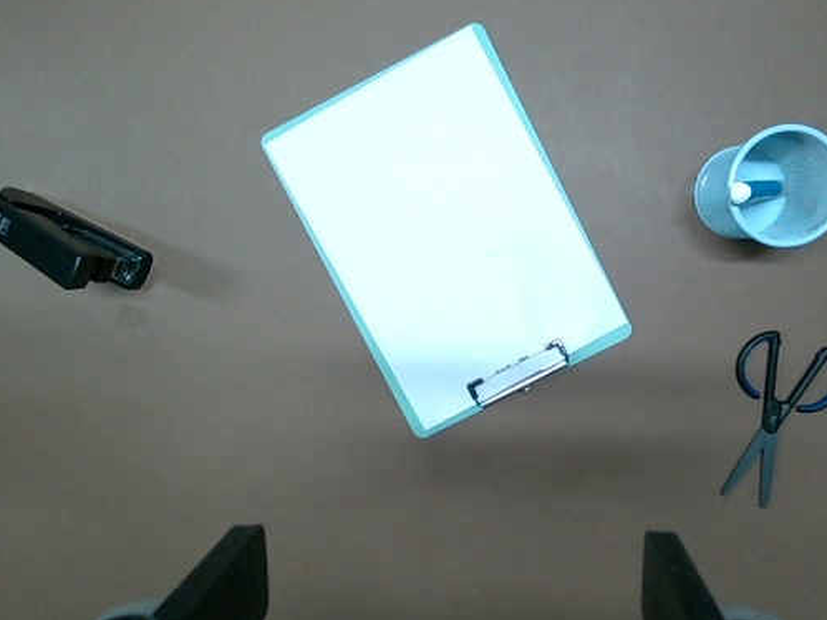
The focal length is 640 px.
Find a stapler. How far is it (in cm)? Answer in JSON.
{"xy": [77, 252], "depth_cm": 49.7}
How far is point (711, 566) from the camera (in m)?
0.60
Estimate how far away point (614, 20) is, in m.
0.56
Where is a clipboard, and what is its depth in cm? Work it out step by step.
Pixel: (420, 178)
Edges: (369, 80), (526, 387)
Span in the image = √((526 − 369)² + (387 − 80)²) = 345 px
Real span ≈ 30.6 cm
Depth = focal length × real span / span in the image = 640 × 30.6 / 345 = 56.8 cm
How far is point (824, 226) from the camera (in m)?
0.47
